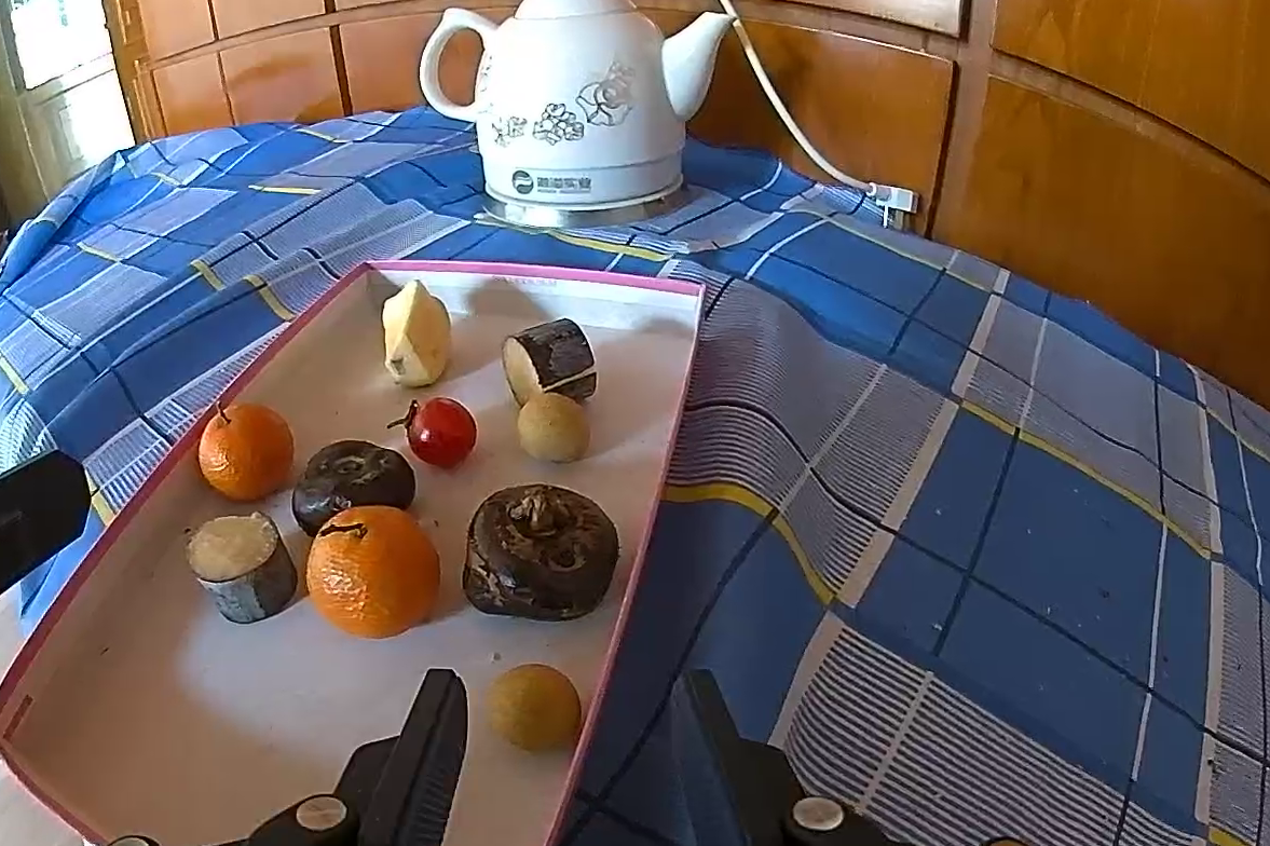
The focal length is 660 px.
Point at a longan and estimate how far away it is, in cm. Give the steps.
Pixel: (551, 427)
Endpoints: (517, 428), (589, 428)
Apparent span = 589 − 517 = 72 px
Real span ≈ 2.7 cm
Distance from the camera = focal length × real span ÷ apparent span = 660 × 2.7 ÷ 72 = 24.8 cm
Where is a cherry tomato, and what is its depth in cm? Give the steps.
Pixel: (441, 432)
Endpoints: (424, 402), (459, 463)
Apparent span = √((459 − 424)² + (463 − 402)²) = 70 px
Real span ≈ 2.7 cm
Distance from the camera = focal length × real span ÷ apparent span = 660 × 2.7 ÷ 70 = 25.5 cm
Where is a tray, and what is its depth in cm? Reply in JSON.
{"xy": [149, 622], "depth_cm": 21.0}
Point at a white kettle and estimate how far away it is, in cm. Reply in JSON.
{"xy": [582, 90], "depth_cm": 35.5}
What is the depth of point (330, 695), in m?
0.19
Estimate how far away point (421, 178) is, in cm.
49.6
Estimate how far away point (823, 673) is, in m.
0.19
